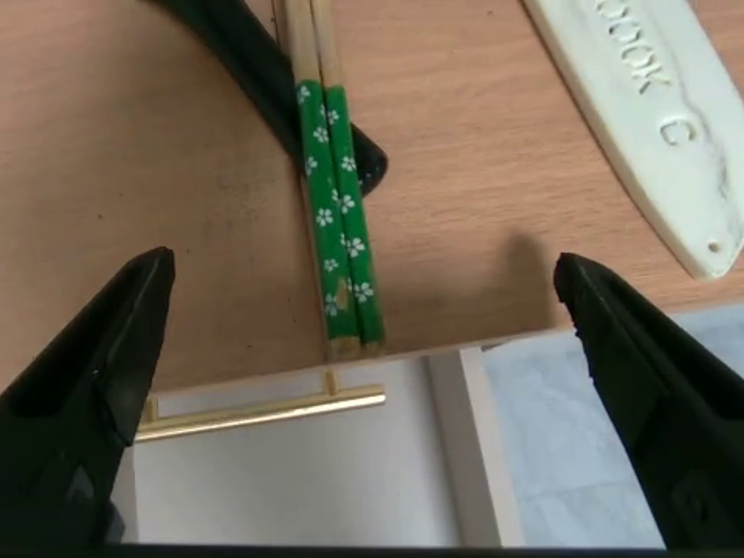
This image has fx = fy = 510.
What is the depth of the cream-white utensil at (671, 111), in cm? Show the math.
Actual size ~ 4.3 cm
Endpoints: (604, 149), (729, 79)
Apparent size = sqrt((729 - 604)**2 + (149 - 79)**2) = 143 px
Depth = focal length * actual size / apparent size = 510 * 4.3 / 143 = 15.3 cm
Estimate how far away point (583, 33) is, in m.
0.159
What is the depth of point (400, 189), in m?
0.148
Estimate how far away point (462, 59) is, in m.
0.162
